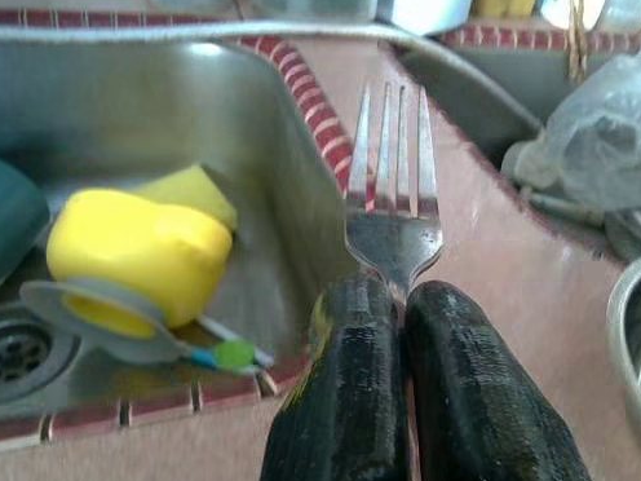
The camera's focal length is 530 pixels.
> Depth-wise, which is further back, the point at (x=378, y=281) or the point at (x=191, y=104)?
The point at (x=191, y=104).
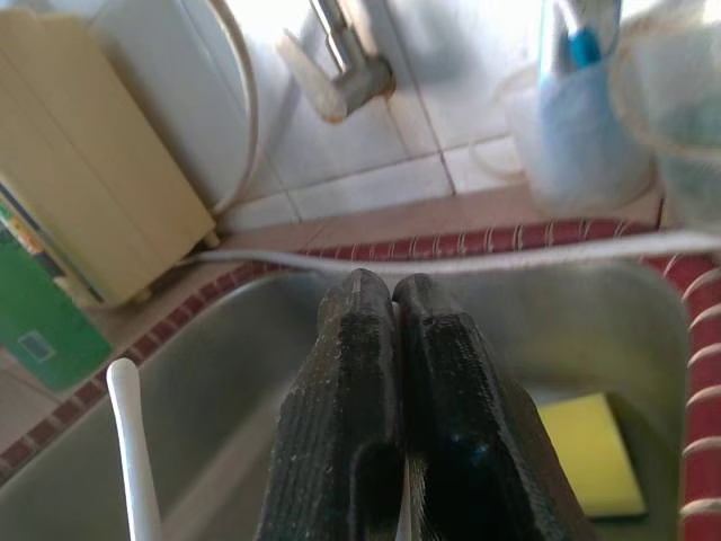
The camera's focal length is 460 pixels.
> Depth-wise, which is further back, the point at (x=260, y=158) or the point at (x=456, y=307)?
The point at (x=260, y=158).
